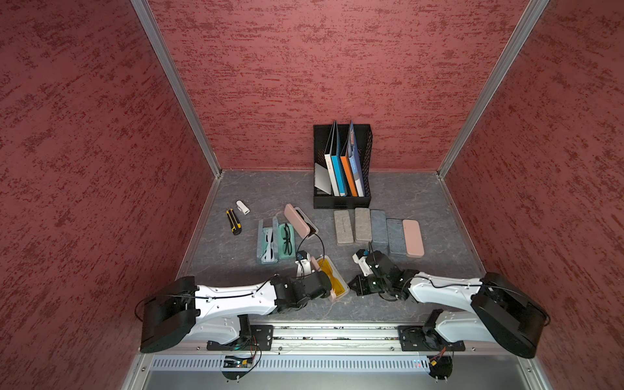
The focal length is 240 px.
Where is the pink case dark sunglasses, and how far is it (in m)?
(306, 230), 0.926 m
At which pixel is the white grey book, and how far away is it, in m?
(323, 180), 1.114 m
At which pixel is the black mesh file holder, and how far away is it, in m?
(323, 199), 1.029 m
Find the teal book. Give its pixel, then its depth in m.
(340, 179), 0.949 m
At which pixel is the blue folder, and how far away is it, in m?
(359, 179), 0.947 m
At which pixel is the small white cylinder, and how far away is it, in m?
(242, 207), 1.053 m
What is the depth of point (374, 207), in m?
1.093
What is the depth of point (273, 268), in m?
0.911
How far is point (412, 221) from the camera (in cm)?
101.6
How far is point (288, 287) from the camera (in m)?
0.592
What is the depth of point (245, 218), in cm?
104.8
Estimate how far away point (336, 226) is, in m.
0.990
